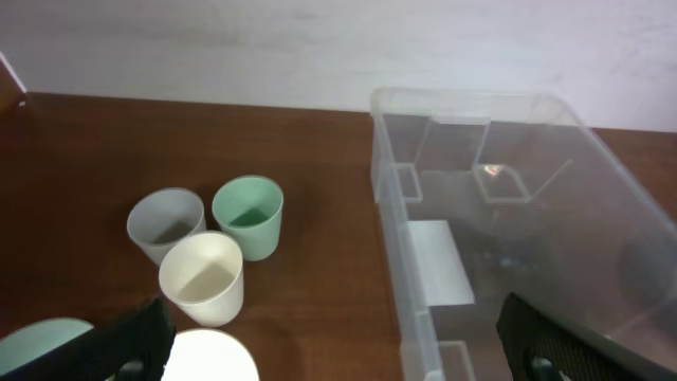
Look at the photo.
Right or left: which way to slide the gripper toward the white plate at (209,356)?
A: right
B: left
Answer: B
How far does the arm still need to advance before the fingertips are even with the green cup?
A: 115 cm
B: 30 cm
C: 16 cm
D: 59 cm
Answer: B
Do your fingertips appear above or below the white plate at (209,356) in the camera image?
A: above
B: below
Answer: A
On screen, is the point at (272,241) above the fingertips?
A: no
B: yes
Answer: B
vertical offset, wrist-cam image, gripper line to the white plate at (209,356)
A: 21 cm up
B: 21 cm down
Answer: B
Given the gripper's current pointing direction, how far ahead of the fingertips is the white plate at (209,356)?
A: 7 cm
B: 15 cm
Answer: B
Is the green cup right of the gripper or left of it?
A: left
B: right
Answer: A
